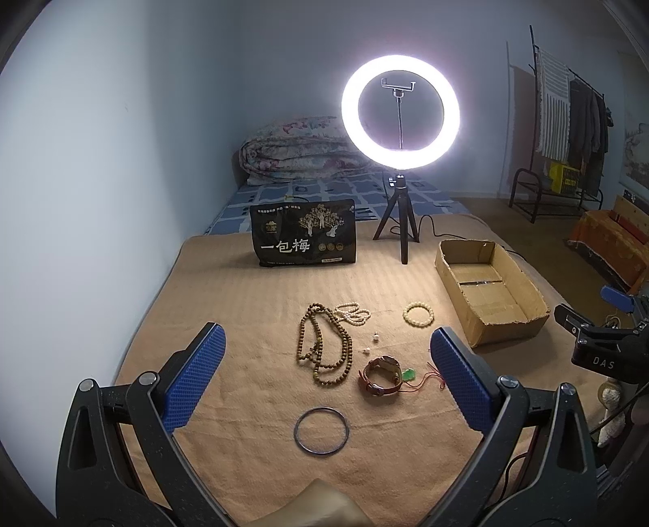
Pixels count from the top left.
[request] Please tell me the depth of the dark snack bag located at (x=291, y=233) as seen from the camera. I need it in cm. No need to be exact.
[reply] Around 56cm.
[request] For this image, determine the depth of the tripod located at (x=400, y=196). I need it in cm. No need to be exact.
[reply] It's 56cm away.
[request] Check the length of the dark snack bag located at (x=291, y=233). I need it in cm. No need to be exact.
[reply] close to 24cm
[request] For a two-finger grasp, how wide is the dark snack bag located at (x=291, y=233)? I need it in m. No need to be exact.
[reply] Best guess: 0.14m.
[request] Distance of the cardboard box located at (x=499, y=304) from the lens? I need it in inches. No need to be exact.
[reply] Approximately 16in.
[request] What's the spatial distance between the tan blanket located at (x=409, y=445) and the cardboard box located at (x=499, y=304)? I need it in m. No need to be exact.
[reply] About 0.34m apart.
